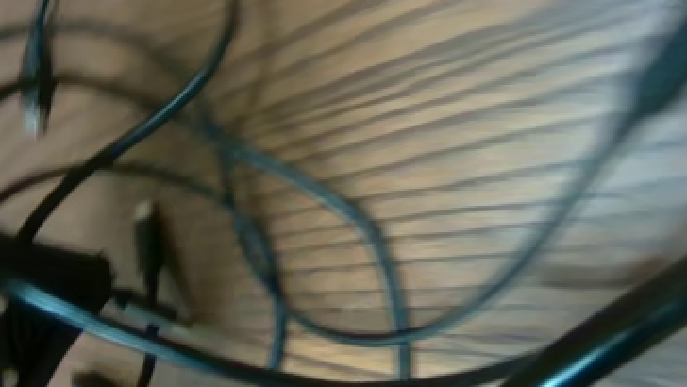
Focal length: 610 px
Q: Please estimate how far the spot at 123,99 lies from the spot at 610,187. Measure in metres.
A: 0.201
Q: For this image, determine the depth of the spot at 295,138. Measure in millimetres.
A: 216
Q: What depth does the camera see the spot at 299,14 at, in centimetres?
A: 21.1
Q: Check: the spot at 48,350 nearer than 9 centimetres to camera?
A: no
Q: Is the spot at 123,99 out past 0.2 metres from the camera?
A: yes
